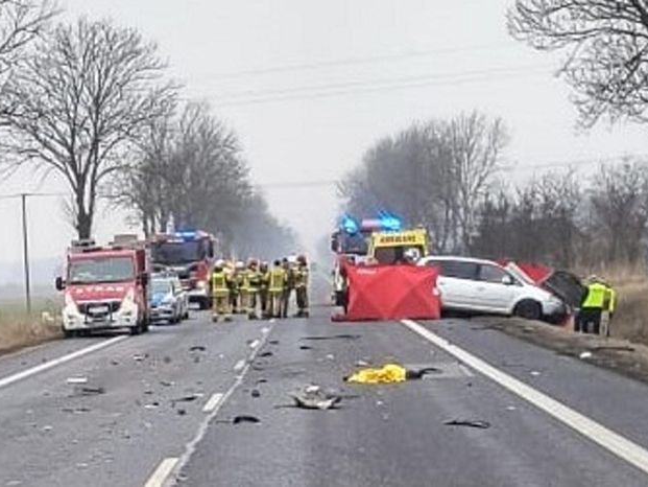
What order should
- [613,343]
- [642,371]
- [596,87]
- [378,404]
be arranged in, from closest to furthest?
[378,404]
[642,371]
[613,343]
[596,87]

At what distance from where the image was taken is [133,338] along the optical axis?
3995cm

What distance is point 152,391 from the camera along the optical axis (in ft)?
71.3

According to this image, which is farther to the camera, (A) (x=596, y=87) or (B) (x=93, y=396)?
(A) (x=596, y=87)

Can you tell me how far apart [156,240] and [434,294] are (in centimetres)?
2681

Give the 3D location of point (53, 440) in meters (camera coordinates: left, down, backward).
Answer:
(2.69, 1.96, -15.82)

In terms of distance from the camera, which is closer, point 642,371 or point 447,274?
point 642,371

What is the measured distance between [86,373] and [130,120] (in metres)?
41.2

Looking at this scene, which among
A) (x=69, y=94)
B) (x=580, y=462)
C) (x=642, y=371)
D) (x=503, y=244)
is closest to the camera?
(x=580, y=462)

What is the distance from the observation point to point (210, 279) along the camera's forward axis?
5158 cm

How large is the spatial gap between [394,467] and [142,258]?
3074 cm

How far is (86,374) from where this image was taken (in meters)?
26.1

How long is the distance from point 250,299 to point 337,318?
6.35 m

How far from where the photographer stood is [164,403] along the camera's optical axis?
64.5 ft

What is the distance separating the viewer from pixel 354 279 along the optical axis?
43.8 metres

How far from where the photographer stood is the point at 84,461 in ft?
45.7

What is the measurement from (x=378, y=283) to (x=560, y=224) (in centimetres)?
3594

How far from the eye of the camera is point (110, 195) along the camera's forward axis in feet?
257

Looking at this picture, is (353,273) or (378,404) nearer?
(378,404)

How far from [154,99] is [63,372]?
141 feet

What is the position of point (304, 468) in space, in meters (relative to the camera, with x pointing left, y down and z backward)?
(0.16, 1.82, -12.91)

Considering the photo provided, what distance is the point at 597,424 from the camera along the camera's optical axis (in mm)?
15738

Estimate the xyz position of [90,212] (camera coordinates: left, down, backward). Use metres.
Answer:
(9.54, -1.26, -64.96)
